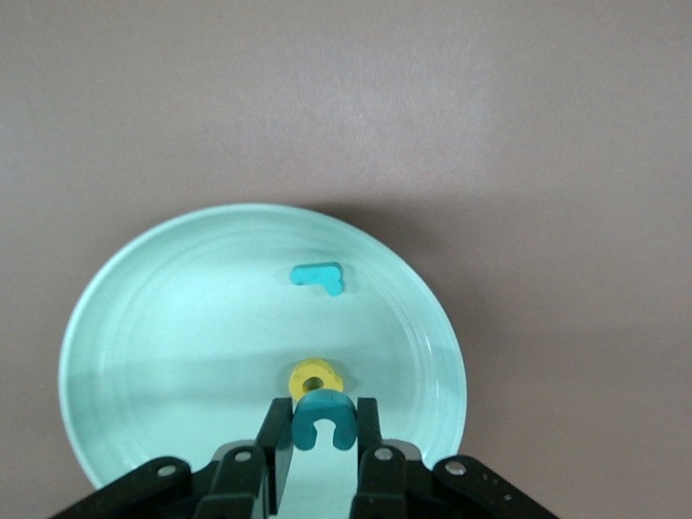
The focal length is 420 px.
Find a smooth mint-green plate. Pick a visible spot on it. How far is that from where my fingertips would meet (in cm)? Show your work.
Where the fingertips would meet: at (323, 422), depth ≈ 16.4 cm
Smooth mint-green plate: at (190, 329), depth ≈ 21.6 cm
Ahead = object depth - fingertip depth = 21.6 - 16.4 = 5.2 cm
Right of the fingertips ≈ -7.2 cm
Down from the fingertips ≈ -2.9 cm
Total distance = √(ahead² + right² + down²) = √(5.2² + (-7.2)² + (-2.9)²) = 9.3 cm
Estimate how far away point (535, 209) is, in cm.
21.0
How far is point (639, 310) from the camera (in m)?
0.222
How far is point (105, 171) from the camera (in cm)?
20.5
